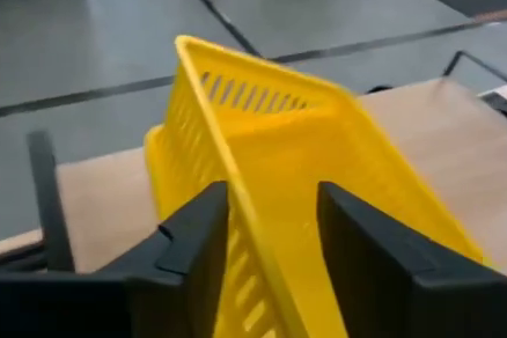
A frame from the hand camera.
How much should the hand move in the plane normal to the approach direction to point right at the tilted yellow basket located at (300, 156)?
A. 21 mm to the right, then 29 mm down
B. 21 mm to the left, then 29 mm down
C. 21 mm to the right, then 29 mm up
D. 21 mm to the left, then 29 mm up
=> A.
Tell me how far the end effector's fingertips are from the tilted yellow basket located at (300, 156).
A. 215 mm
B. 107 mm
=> B.
